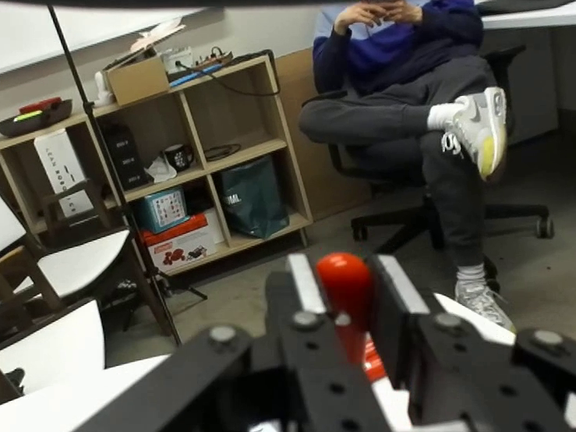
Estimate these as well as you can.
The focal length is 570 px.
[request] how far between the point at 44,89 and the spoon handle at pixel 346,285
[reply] 223 centimetres
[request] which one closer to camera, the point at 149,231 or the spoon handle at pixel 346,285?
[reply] The spoon handle at pixel 346,285
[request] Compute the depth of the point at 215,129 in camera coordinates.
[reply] 229 centimetres
